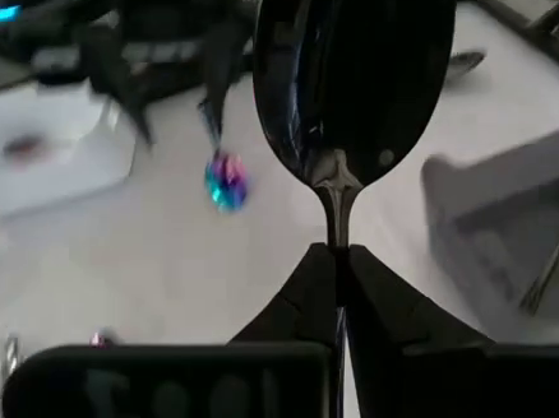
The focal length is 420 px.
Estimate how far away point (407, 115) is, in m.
0.12
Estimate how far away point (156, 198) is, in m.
0.45
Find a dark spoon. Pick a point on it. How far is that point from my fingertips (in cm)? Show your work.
Where the fingertips would meet: at (338, 263), depth ≈ 10.9 cm
Dark spoon: at (354, 37), depth ≈ 10.4 cm
Ahead = object depth - fingertip depth = 10.4 - 10.9 = -0.5 cm
Right of the fingertips ≈ 0.3 cm
Down from the fingertips ≈ -5.8 cm
Total distance = sqrt(ahead^2 + right^2 + down^2) = sqrt((-0.5)^2 + 0.3^2 + (-5.8)^2) = 5.8 cm
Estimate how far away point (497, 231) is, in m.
0.35
